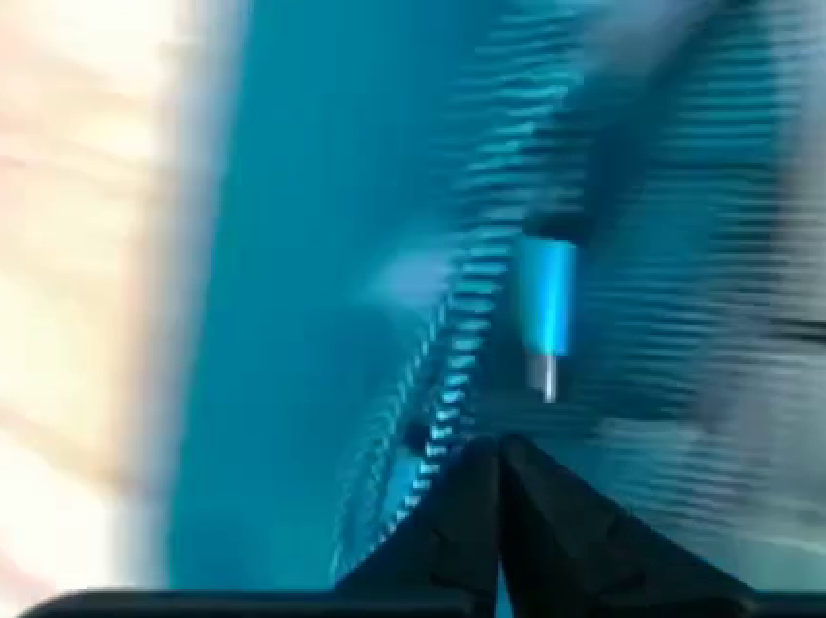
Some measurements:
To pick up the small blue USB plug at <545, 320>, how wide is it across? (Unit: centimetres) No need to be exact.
about 1 cm
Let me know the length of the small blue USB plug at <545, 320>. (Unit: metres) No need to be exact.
about 0.03 m
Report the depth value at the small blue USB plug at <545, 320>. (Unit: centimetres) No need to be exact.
about 13 cm
